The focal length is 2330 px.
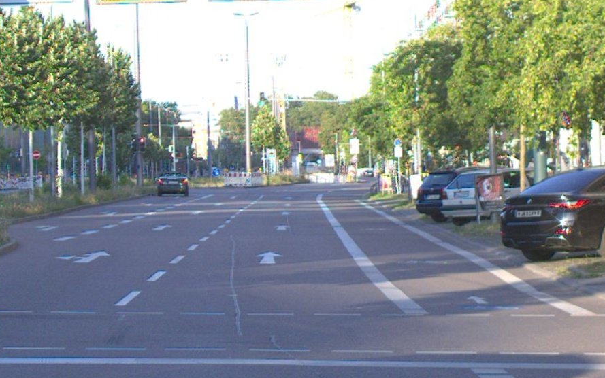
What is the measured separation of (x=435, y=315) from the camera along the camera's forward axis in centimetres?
2470

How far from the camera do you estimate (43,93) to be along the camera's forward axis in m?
73.2

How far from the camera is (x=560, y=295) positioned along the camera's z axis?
28504 mm

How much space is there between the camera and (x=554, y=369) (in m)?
18.2

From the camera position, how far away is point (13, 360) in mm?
18325

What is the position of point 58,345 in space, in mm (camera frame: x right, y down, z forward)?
(-2102, 1341, 20005)

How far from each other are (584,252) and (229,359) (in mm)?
20803

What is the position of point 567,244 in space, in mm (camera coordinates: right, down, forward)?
(4083, 845, 36306)

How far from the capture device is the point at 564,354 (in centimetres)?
1969

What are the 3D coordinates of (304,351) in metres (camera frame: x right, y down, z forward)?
(0.02, 1.36, 19.60)

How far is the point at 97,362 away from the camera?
18.2 m

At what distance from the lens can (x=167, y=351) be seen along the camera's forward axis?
762 inches

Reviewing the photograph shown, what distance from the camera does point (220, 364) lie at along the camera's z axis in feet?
59.7
